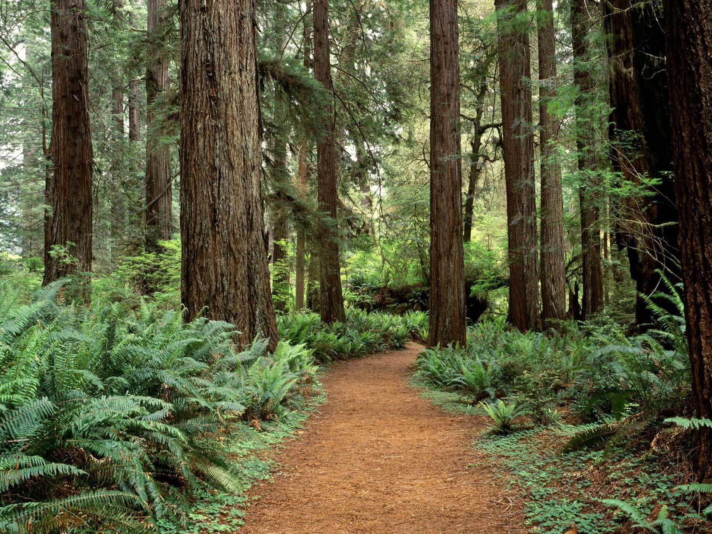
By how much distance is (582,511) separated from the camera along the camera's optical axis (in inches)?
119

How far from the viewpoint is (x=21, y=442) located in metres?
2.59

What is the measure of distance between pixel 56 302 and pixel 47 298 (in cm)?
148

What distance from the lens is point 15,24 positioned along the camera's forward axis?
37.1 feet

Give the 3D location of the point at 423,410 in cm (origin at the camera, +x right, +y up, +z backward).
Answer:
(93, -198, -694)

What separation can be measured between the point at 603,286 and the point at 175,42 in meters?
12.5

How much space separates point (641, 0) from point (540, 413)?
4.86 metres

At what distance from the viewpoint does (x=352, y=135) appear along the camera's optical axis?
14.8 metres

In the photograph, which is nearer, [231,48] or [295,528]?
[295,528]

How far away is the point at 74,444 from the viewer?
9.10 feet

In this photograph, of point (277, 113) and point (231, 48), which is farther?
point (277, 113)

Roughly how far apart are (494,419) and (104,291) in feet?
25.9

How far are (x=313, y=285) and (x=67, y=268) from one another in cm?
975

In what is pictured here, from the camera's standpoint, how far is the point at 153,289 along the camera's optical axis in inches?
460

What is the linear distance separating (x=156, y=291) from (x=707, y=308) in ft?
34.9

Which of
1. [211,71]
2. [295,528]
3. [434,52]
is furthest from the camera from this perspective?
[434,52]

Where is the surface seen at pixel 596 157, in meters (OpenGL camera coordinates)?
(4.44, 2.03, -9.32)

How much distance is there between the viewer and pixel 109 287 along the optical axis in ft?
32.5

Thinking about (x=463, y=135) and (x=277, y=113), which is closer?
(x=277, y=113)

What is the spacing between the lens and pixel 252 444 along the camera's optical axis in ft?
15.7

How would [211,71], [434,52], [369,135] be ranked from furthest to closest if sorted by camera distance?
[369,135] > [434,52] > [211,71]

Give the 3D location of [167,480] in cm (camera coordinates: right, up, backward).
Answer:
(-130, -147, -346)

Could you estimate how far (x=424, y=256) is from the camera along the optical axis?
17154 millimetres
